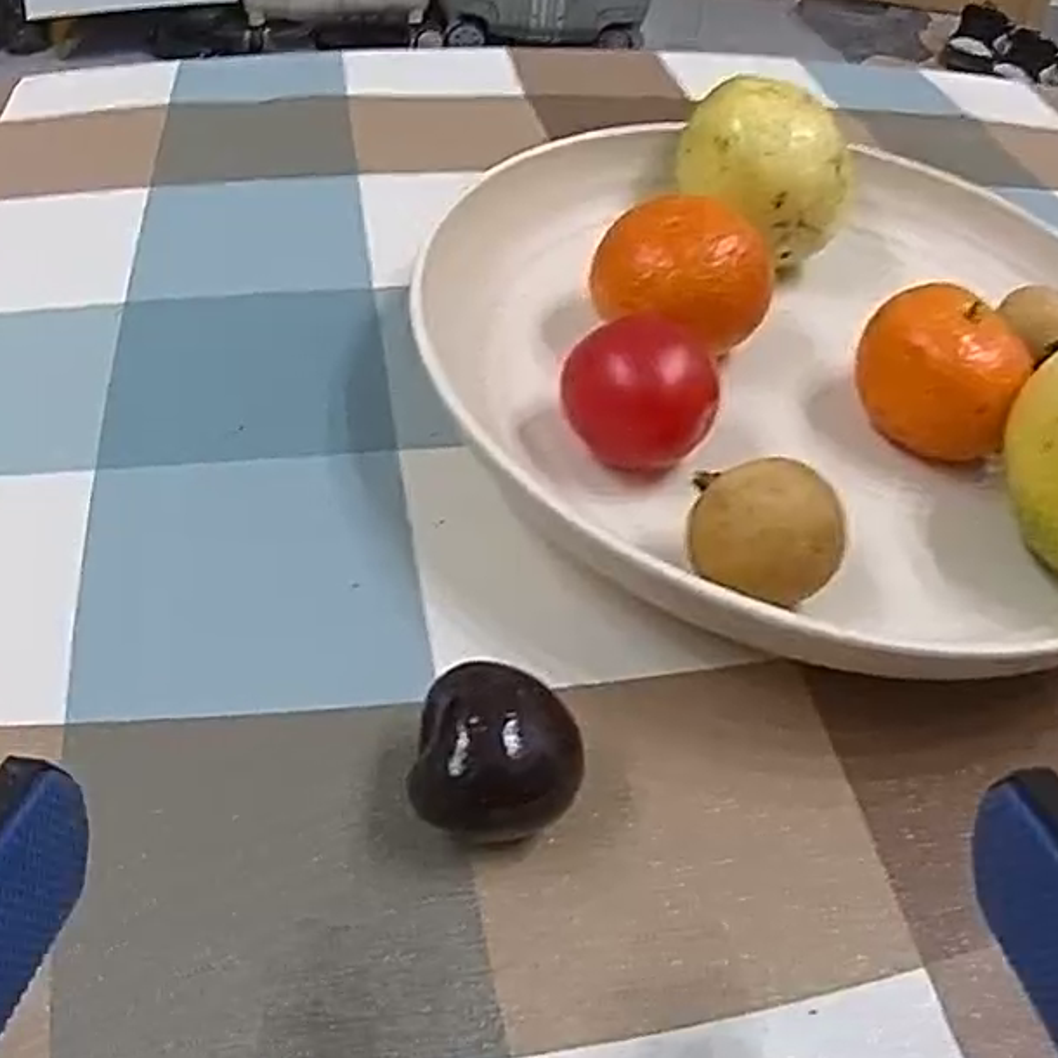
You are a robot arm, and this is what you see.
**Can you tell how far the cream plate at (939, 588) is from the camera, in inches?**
9.2 inches

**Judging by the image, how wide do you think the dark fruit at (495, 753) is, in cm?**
2.8 centimetres

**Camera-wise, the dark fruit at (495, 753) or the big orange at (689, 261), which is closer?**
the dark fruit

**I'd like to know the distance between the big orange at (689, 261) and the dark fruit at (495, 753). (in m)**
0.144 metres

